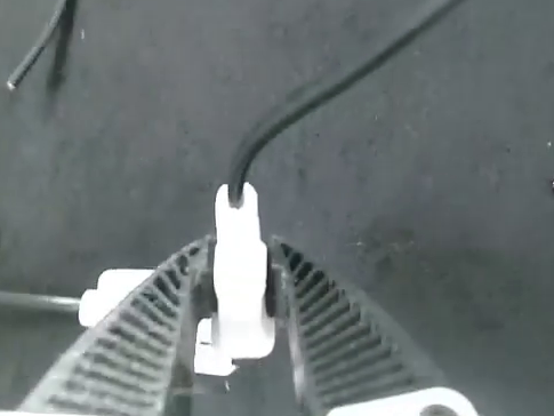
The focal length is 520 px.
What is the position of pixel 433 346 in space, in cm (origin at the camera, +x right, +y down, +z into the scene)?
(5.3, 4.7, 17.8)

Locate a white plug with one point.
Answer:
[238, 225]

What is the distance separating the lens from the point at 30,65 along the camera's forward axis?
20.0 cm

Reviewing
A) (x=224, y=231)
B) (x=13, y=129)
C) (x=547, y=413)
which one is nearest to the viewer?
(x=224, y=231)

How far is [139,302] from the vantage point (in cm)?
10.5

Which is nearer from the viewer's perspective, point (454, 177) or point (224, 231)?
point (224, 231)

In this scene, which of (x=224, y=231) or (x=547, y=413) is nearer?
(x=224, y=231)

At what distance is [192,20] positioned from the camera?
19.8cm

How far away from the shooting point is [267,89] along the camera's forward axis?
0.192 meters

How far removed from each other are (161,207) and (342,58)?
0.086 metres

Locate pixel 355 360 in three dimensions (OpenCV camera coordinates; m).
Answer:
(0.014, 0.026, 0.091)

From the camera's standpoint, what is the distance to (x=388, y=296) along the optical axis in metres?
0.181

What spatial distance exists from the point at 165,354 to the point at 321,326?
0.097 ft

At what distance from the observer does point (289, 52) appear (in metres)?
0.193

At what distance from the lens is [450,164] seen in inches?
7.23

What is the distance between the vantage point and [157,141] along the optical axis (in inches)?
7.61

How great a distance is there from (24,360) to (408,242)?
142 millimetres

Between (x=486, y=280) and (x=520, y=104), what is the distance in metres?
0.063
